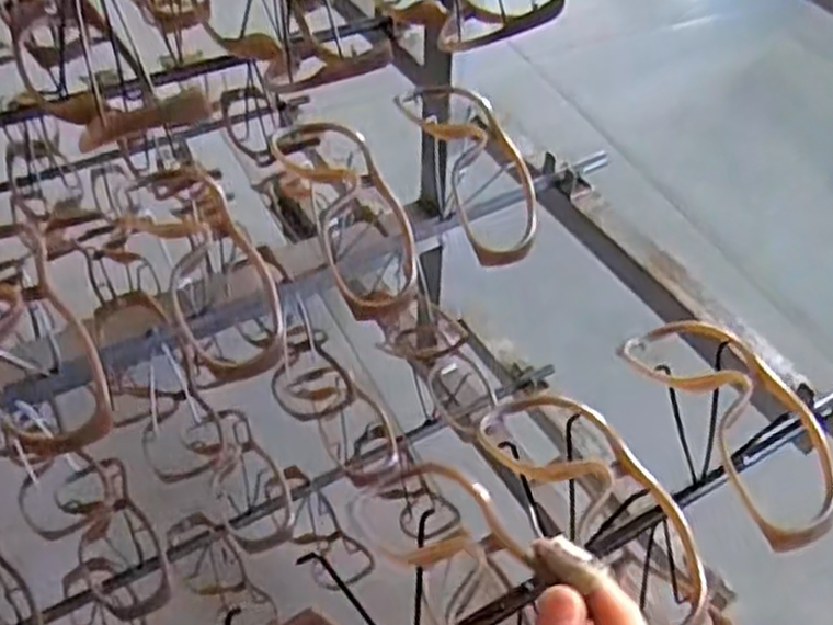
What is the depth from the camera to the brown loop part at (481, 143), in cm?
52.9
